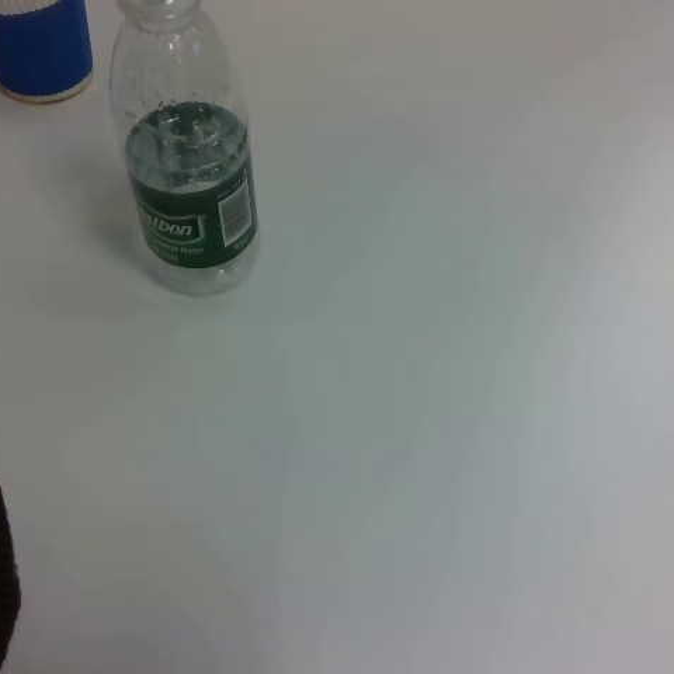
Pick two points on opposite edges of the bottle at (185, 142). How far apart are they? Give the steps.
Real size ≈ 5.7 cm
Edge pixels: (124, 155), (248, 129)
Apparent size = √((248 − 124)² + (155 − 129)²) = 127 px
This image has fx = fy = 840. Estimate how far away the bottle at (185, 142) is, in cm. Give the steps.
Distance from the camera = focal length × real size ÷ apparent size = 840 × 5.7 ÷ 127 = 37.7 cm
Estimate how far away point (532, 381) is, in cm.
42.1
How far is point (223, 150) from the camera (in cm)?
37.6
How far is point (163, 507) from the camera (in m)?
0.376
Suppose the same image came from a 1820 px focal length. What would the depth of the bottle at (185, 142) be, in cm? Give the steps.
Distance from the camera = focal length × real size ÷ apparent size = 1820 × 5.7 ÷ 127 = 81.7 cm
